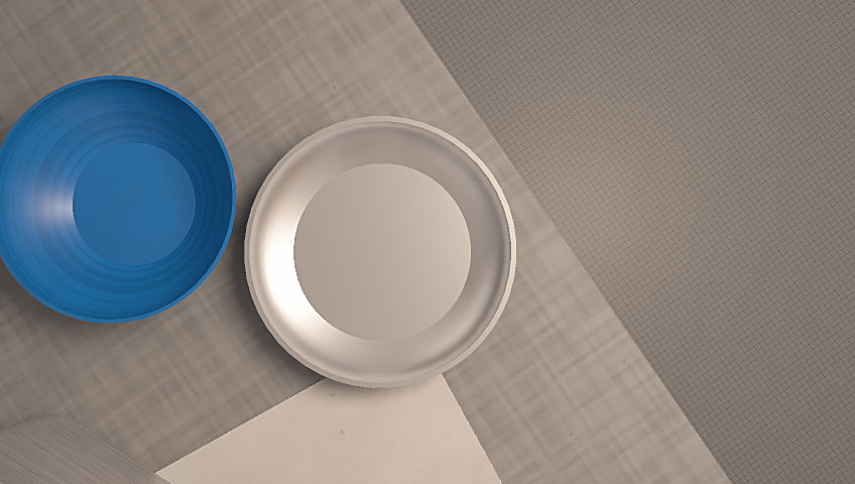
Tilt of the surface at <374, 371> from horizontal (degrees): 39
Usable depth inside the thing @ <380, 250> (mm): 16
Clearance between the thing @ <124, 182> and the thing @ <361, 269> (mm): 10
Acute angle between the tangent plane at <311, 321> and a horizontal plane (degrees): 24
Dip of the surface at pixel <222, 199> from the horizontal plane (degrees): 48
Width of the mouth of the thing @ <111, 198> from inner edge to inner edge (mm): 128
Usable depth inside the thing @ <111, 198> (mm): 31
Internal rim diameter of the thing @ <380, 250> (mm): 143
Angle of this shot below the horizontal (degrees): 88
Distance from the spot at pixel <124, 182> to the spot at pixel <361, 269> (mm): 145
